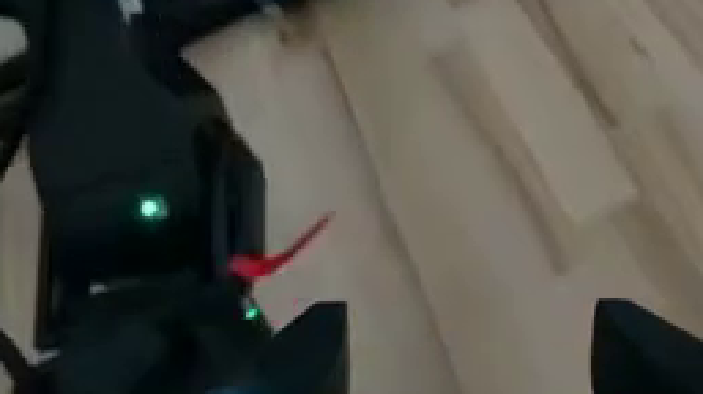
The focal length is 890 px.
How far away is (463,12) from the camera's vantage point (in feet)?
2.073

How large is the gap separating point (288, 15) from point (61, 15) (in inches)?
15.34

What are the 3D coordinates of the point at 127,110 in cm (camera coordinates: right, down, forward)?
(-7.9, -3.1, 31.8)

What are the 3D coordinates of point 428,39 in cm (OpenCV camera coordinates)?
(5.5, -11.2, 62.8)

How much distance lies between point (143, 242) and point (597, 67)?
350mm

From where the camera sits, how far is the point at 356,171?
0.584m

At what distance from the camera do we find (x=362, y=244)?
548 millimetres

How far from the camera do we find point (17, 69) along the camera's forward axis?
753 mm

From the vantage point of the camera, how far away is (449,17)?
0.633 meters

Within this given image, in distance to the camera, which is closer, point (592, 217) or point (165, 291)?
point (165, 291)

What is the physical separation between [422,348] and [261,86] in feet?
0.857

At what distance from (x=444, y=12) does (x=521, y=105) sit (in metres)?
0.112

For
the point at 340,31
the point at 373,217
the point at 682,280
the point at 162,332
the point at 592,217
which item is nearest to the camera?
the point at 162,332

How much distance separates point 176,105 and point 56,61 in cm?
4.9

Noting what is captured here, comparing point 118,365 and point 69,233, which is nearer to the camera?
point 118,365

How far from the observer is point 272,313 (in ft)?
1.780

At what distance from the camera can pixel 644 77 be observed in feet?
1.780

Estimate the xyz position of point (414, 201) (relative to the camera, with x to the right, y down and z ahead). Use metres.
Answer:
(0.040, 0.002, 0.552)

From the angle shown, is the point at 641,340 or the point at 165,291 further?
the point at 165,291

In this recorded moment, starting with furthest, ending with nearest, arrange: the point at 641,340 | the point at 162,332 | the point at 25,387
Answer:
the point at 162,332 > the point at 25,387 > the point at 641,340

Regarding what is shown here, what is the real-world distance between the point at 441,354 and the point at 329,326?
15.78 inches

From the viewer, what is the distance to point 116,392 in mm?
267

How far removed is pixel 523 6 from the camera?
614 mm
